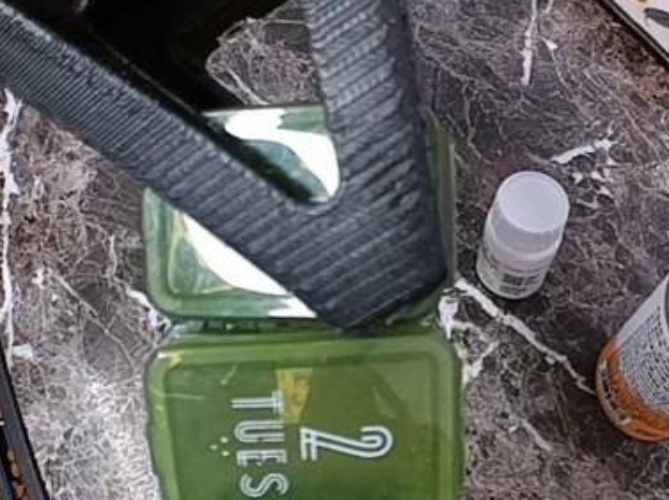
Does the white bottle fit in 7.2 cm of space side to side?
yes
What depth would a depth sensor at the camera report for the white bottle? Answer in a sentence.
The range from the camera to the white bottle is 22.1 cm.
